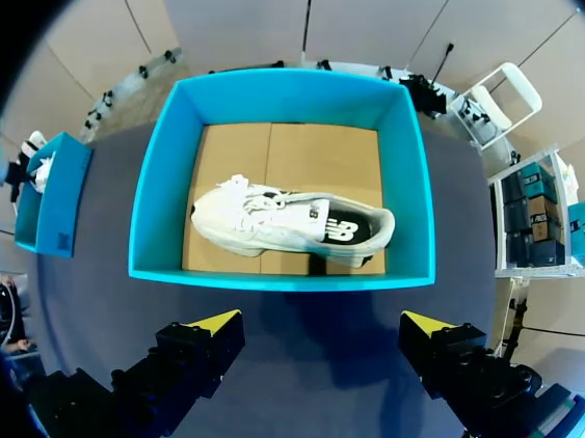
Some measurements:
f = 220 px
the spot at pixel (350,255) distance from viewpoint = 10.5 inches.
the spot at pixel (149,140) distance to camera = 16.1 inches.
the spot at pixel (373,90) to the spot at pixel (149,140) straight line = 18.8 inches.
the spot at pixel (348,146) to the spot at pixel (138,214) depth separation = 6.2 inches.
the spot at pixel (268,368) depth from viewpoint = 12.3 inches.
depth to the spot at pixel (399,372) = 11.9 inches.
